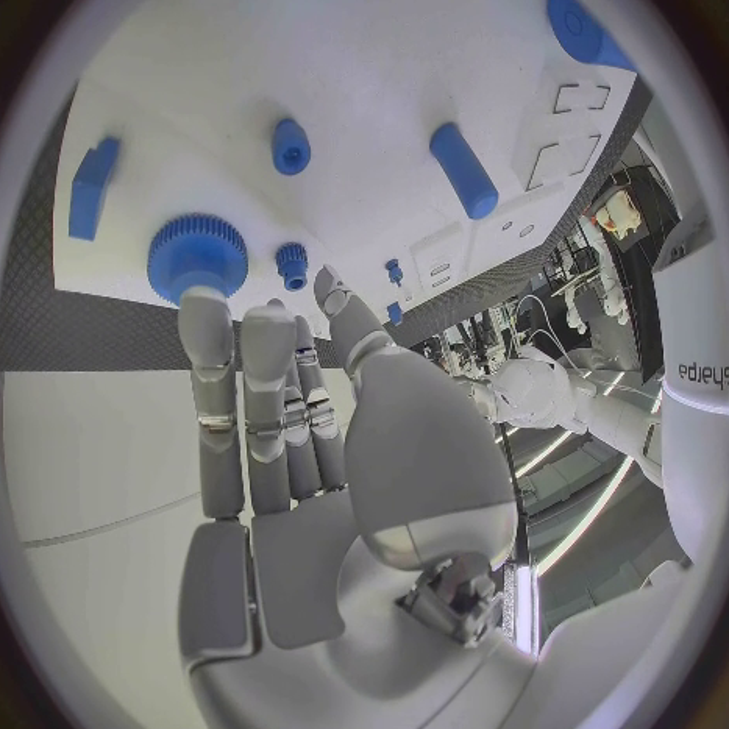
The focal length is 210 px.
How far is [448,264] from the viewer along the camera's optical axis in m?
0.23

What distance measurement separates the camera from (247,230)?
0.333 ft

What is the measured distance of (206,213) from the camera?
7.8 centimetres

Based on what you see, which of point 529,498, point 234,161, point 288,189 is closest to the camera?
point 234,161

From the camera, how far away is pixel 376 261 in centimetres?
18.8

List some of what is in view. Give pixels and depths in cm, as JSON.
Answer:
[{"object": "blue gear", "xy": [199, 256], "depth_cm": 8.4}]

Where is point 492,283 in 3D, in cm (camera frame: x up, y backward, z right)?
(13.6, -38.4, 26.9)

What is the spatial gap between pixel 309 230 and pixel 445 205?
0.10 m

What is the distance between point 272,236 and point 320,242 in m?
0.04

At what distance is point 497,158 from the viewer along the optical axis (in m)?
0.10

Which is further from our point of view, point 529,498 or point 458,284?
point 529,498

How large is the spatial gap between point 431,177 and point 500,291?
470 mm

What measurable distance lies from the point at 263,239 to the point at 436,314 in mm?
413

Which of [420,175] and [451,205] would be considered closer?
[420,175]

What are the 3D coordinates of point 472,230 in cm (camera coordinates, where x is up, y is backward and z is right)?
(10.7, -17.9, 10.8)

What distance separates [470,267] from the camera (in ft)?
0.86

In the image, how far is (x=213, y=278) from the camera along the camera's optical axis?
9.4 cm

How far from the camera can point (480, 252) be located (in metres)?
0.23
